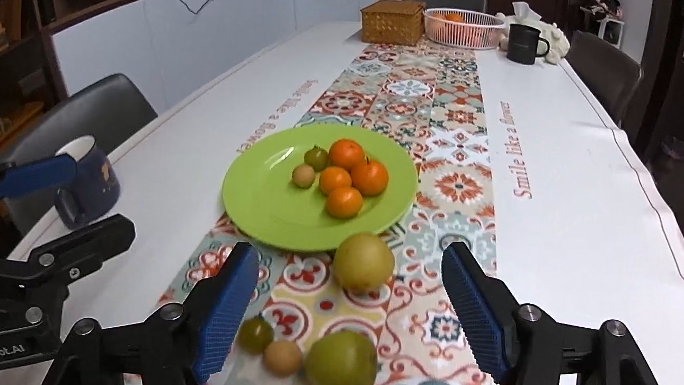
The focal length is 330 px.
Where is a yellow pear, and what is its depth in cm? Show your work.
Location: (364, 262)
Edge pixels: (340, 287), (385, 242)
Size in the image = sqrt((385 - 340)^2 + (287 - 242)^2) = 64 px
Physical size ≈ 5.0 cm
Distance from the camera = focal length * physical size / size in the image = 330 * 5.0 / 64 = 25.8 cm
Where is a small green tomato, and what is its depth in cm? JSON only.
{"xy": [256, 334], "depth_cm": 20.7}
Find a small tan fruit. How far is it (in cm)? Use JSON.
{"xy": [303, 175], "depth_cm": 36.1}
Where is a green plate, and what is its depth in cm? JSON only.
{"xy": [261, 201], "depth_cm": 35.0}
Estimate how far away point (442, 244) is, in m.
0.301
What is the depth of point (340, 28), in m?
1.050
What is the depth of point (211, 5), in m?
1.231
